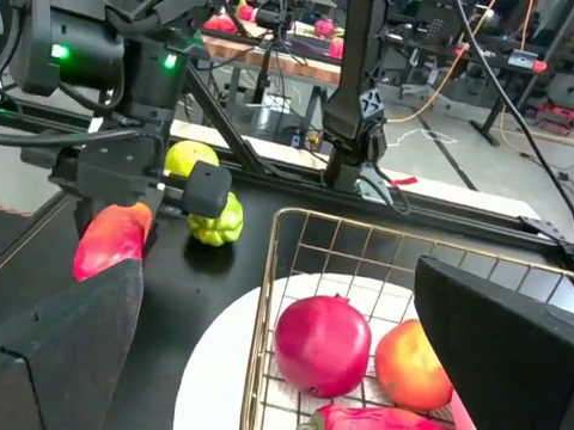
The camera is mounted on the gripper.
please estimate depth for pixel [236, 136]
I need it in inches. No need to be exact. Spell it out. twenty-three inches
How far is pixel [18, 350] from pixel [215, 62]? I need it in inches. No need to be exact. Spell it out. sixty-two inches
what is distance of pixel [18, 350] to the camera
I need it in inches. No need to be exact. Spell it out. two inches
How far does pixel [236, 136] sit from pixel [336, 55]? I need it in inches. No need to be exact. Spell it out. forty-four inches
